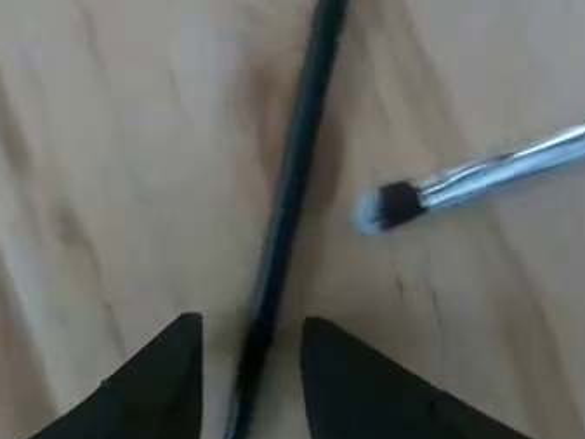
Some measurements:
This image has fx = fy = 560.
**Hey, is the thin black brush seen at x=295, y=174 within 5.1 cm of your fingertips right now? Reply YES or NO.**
YES

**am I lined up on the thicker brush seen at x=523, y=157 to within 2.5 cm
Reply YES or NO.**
NO

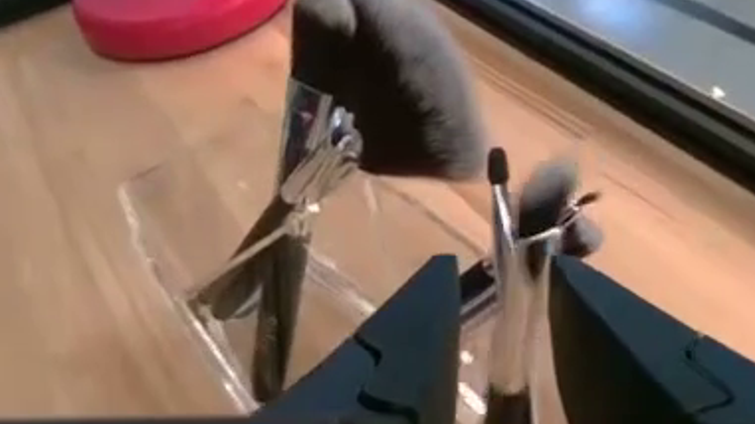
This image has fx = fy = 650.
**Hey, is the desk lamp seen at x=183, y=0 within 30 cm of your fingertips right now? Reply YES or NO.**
NO

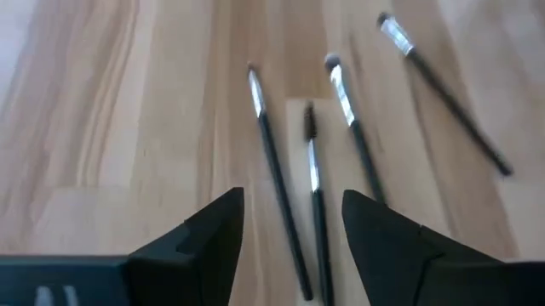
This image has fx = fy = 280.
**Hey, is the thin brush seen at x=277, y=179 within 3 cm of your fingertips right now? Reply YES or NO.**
NO

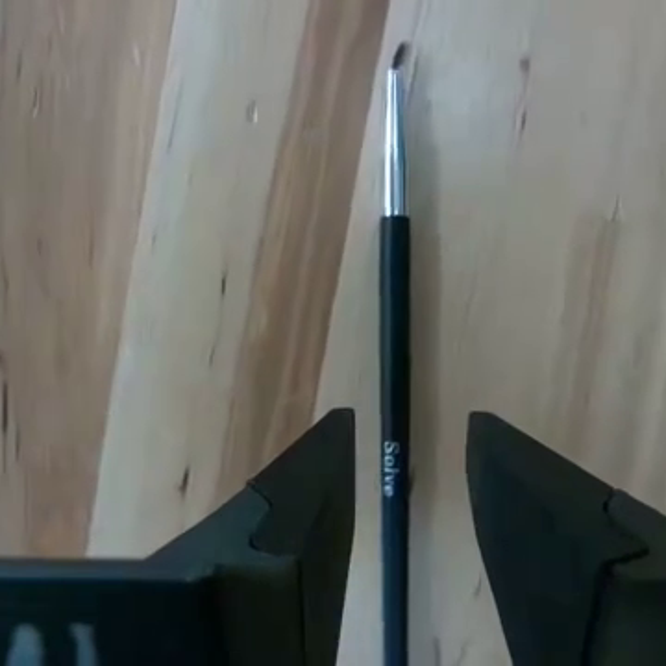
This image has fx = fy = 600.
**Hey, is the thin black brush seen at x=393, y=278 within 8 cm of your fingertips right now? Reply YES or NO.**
YES

